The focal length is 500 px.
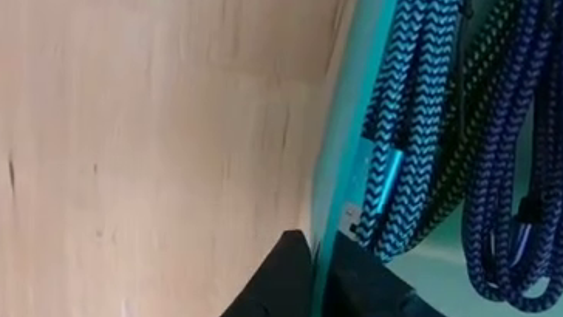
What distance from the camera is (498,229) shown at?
0.126 meters

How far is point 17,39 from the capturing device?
12.9cm

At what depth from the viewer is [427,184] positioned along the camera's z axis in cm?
12.2

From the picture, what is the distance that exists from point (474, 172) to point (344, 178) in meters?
0.034

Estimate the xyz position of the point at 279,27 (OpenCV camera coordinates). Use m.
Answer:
(-0.001, -0.035, 0.134)

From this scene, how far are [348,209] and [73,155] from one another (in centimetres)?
7.7

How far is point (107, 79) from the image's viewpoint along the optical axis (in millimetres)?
134

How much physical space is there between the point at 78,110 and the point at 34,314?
2.58 inches

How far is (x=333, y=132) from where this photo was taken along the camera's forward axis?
0.133 meters

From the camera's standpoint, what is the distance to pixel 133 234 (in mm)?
146

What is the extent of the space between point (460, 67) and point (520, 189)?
37 millimetres

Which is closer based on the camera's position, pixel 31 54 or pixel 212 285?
pixel 31 54

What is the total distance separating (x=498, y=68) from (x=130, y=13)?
93 millimetres

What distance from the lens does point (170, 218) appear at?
0.146m

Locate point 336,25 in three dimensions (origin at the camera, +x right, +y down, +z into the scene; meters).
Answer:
(0.015, -0.036, 0.135)

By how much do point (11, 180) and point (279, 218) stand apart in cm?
7.7

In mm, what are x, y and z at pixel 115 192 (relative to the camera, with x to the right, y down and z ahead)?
(-48, 10, 142)

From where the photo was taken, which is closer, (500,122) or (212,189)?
(500,122)

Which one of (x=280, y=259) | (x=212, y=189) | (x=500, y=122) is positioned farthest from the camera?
(x=212, y=189)

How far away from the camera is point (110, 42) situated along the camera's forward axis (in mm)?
132

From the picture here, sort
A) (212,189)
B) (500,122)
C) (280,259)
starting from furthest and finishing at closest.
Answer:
(212,189), (500,122), (280,259)

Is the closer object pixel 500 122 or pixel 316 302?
pixel 316 302

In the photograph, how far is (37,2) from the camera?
0.128 metres
